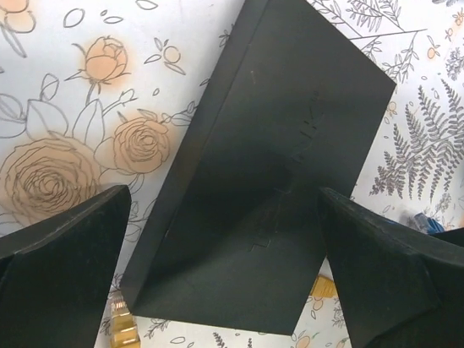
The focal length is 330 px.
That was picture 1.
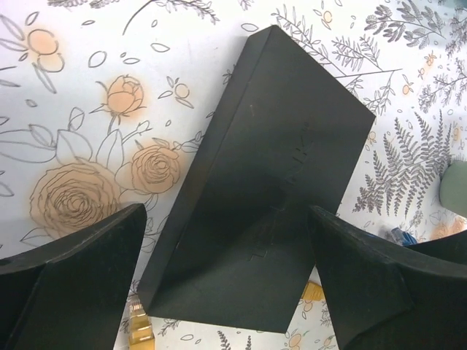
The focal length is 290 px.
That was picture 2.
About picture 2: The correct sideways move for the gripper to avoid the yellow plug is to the right.
